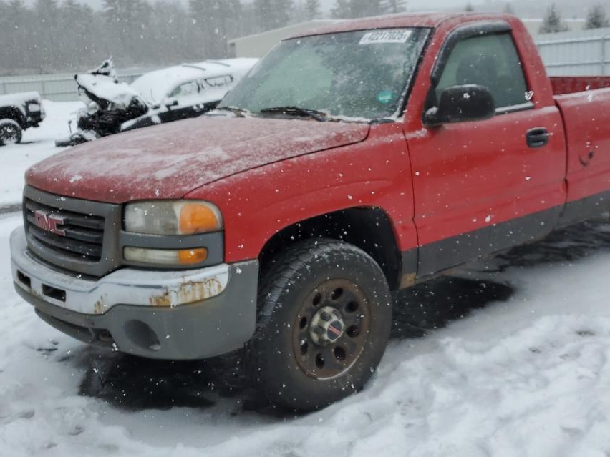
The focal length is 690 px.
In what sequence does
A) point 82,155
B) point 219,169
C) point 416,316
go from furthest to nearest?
point 416,316 → point 82,155 → point 219,169

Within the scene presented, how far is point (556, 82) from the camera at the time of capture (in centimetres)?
650

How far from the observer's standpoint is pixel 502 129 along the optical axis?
4013 millimetres

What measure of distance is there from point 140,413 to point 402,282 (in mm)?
1492

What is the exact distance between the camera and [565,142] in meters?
4.40

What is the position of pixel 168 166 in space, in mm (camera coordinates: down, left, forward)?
(-280, 610, 3130)

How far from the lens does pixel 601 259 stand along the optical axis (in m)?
5.40

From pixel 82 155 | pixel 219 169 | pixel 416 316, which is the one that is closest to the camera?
pixel 219 169

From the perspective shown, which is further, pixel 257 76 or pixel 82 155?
pixel 257 76

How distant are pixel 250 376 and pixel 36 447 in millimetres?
1020

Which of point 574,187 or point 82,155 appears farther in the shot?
point 574,187

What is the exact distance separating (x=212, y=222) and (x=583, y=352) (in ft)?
7.15

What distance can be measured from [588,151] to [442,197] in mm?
1507

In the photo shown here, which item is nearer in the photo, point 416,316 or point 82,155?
point 82,155

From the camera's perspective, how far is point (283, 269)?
3156 mm

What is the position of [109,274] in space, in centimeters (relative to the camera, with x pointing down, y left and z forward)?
(20, 85, 305)

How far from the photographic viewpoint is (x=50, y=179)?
11.3ft

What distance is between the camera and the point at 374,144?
3421mm

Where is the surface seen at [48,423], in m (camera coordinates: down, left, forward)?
(0.94, 1.24, 3.43)

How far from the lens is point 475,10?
4.49m

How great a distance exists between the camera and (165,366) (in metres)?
4.06

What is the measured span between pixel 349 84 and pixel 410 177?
0.72 meters

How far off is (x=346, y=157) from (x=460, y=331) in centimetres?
153
